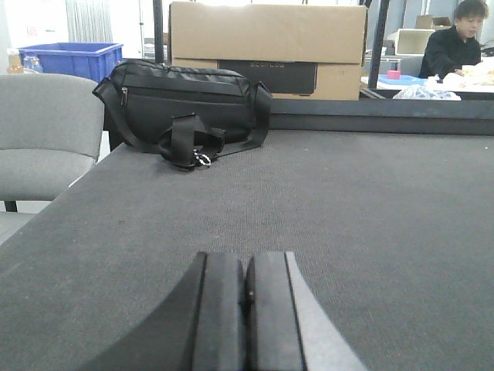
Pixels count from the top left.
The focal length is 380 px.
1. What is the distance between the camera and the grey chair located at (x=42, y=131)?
Roughly 115.1cm
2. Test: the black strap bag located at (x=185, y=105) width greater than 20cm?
Yes
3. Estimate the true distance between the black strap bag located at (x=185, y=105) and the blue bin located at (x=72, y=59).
Roughly 82.8cm
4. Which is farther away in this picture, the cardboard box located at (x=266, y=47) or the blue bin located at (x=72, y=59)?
The blue bin
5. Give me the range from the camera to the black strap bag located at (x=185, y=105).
Roughly 76.3cm
